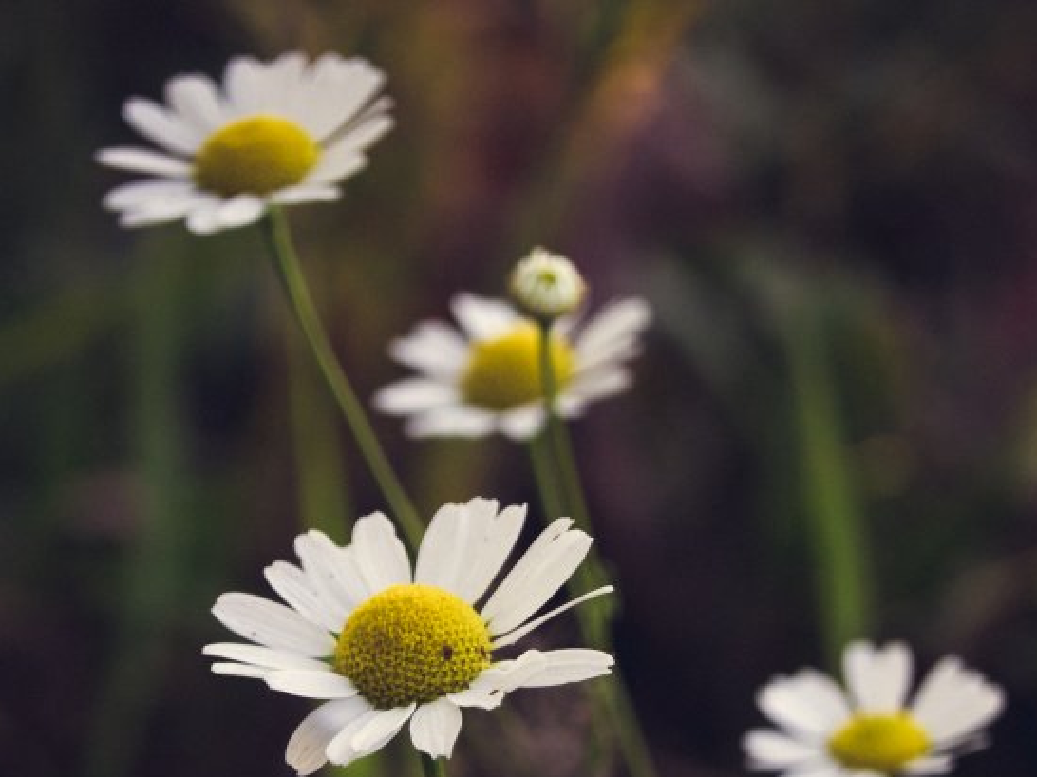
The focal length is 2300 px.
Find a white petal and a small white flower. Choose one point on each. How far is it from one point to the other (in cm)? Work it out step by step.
White petal: at (261, 656), depth ≈ 13.7 cm
Small white flower: at (407, 627), depth ≈ 14.0 cm
Difference in the image plane ≈ 0.9 cm
Depth difference = 14.0 - 13.7 = 0.3 cm
Distance = √(difference in the image plane² + depth difference²) = √(0.9² + 0.3²) = 0.9 cm
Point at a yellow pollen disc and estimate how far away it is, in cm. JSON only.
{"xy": [413, 646], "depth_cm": 13.8}
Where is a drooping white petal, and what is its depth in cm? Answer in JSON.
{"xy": [270, 624], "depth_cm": 14.3}
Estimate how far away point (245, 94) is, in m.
0.173
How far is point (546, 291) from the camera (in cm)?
15.9
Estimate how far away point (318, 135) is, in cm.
16.9
